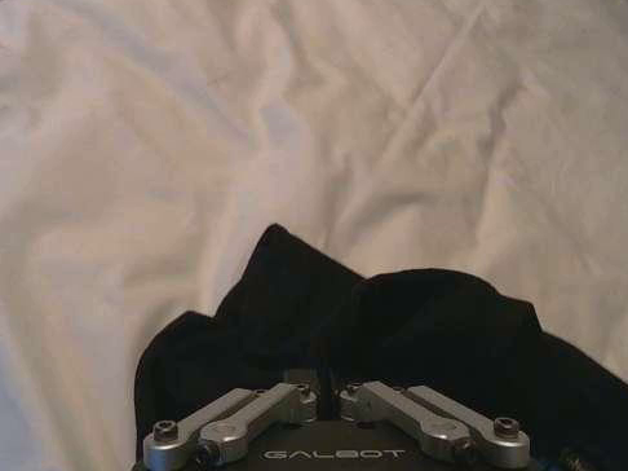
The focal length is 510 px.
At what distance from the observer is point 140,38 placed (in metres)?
0.385

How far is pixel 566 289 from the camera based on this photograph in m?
0.424

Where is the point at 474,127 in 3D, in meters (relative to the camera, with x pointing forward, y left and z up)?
(0.518, -0.159, 0.107)

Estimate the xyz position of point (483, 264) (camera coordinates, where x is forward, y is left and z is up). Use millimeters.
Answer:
(390, -128, -22)

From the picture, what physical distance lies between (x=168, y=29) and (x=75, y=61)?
0.088 meters

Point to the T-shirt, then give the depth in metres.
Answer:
[420, 333], 0.251 metres

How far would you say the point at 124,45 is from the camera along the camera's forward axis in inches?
14.71

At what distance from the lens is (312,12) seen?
0.531m

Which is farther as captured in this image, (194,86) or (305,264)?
(194,86)

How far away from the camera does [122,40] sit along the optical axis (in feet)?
1.231

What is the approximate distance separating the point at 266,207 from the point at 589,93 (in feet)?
1.964

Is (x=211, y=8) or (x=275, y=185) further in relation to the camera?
(x=211, y=8)

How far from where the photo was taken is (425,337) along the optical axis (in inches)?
9.87

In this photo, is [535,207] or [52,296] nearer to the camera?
[52,296]

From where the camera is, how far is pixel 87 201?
0.283m

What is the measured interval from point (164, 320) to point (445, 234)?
223mm

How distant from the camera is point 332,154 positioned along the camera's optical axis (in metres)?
0.383

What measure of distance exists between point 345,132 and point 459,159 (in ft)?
0.407
